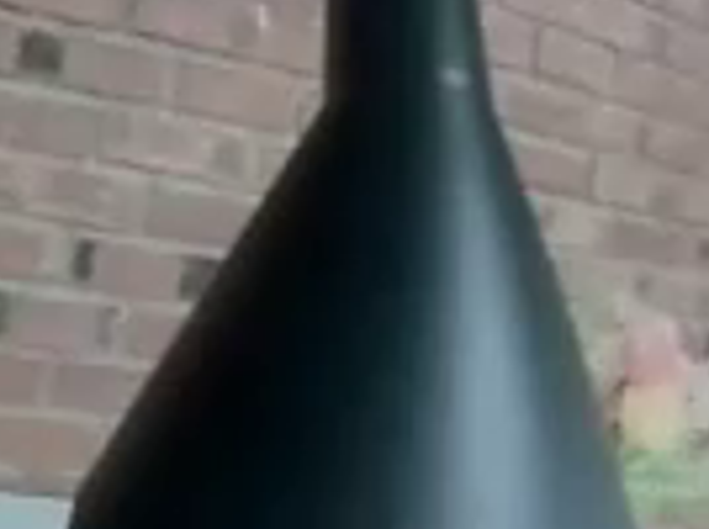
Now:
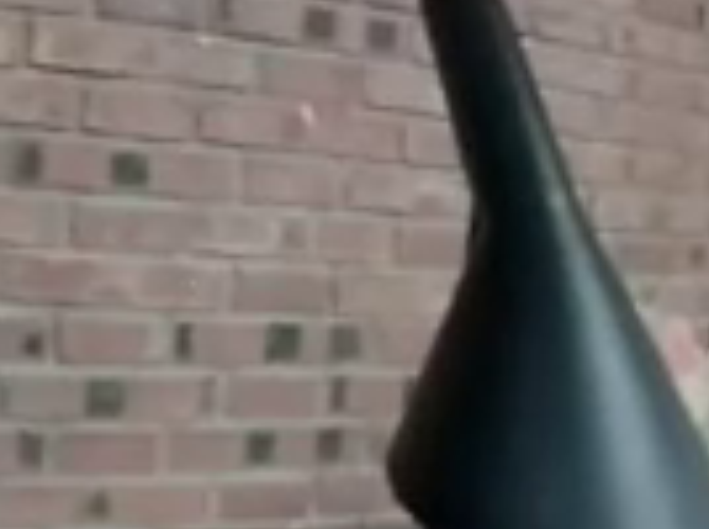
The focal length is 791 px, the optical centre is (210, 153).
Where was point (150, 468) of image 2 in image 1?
[30, 398]
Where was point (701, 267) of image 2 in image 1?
[707, 264]
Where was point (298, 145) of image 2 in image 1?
[248, 52]
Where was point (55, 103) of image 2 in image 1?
out of view
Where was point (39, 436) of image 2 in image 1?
out of view
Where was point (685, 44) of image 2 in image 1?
out of view
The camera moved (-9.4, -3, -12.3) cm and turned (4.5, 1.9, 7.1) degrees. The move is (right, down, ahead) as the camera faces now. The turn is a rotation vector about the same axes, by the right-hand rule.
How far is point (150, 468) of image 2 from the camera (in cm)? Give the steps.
Match in image 1: (30, 398)
Lens distortion: too large to triangulate
Depth ≈ 80.5 cm
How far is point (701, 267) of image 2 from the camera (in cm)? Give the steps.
Match in image 1: (707, 264)
Lens distortion: too large to triangulate
Depth ≈ 106.4 cm
